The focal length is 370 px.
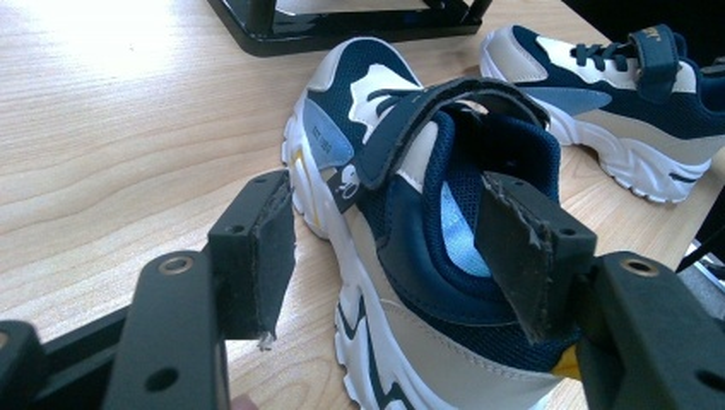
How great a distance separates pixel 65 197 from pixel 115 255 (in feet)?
0.116

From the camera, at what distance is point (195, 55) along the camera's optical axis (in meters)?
0.232

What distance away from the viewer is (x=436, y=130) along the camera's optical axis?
0.416ft

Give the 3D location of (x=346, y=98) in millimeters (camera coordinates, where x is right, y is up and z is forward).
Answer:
(-8, 53, 185)

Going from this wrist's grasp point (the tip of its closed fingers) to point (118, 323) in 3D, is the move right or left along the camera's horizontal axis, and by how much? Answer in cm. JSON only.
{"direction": "left", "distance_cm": 4.9}

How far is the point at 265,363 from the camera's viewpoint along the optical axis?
0.491 ft

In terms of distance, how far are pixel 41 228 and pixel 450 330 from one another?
0.163 m

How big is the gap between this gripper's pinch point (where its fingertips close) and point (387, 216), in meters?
0.020

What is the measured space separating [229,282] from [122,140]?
5.81 inches

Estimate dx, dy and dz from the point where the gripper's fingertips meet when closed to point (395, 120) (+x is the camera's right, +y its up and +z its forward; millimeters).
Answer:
(7, 26, 26)

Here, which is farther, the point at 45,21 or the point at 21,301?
the point at 45,21

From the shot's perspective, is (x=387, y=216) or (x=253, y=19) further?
(x=253, y=19)

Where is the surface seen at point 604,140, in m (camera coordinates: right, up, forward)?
(0.211, 0.056, 0.321)

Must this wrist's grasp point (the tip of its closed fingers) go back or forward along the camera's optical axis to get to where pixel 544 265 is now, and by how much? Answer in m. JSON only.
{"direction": "back", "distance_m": 0.032}

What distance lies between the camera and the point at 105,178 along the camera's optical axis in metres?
0.168

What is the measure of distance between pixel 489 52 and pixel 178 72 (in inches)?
9.77

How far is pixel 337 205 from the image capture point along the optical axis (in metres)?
0.148

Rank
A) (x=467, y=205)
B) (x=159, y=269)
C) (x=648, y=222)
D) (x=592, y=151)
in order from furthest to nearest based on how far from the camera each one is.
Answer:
(x=592, y=151) > (x=648, y=222) > (x=467, y=205) > (x=159, y=269)

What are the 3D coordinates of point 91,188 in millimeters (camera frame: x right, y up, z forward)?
(-121, 7, 164)

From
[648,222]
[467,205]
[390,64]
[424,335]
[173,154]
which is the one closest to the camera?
[424,335]

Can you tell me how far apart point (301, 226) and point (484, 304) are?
11.5 centimetres

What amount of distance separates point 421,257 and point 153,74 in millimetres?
192

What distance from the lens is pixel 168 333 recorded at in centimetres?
5.5

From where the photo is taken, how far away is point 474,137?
0.511 ft

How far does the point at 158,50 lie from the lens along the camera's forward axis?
8.79 inches

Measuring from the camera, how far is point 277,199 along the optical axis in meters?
0.091

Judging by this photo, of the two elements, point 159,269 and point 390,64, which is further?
point 390,64
